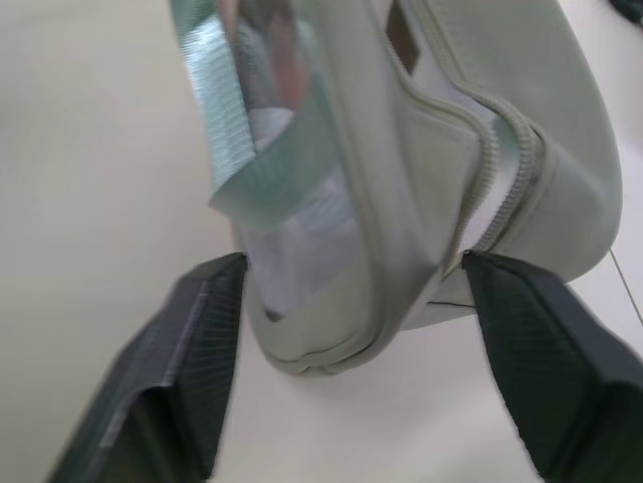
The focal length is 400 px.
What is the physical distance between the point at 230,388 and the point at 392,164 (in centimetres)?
5.7

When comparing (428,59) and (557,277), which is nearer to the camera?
(557,277)

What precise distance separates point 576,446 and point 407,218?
4.8cm

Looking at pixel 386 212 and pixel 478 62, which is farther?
pixel 478 62

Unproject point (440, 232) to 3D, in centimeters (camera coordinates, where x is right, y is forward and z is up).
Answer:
(2.8, 9.0, 0.2)

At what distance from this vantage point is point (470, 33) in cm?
11.8

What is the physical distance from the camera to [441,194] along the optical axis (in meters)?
0.090

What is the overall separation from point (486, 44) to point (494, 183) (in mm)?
53

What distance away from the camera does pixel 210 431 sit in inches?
2.69

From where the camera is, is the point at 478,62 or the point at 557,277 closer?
the point at 557,277

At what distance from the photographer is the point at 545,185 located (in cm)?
9.6

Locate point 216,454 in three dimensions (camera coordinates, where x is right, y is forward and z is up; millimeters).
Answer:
(-18, 72, -39)

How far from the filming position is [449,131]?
0.301 ft

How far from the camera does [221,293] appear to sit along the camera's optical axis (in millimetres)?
77

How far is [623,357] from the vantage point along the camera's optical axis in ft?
0.193

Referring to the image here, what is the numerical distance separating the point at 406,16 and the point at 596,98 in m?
0.067

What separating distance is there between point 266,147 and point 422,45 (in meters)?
0.055

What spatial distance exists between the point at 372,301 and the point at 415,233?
0.017m

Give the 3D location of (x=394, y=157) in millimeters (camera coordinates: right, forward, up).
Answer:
(17, 85, 18)

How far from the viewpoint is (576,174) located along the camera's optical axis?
0.099 m

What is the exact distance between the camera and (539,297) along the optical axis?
0.229 feet
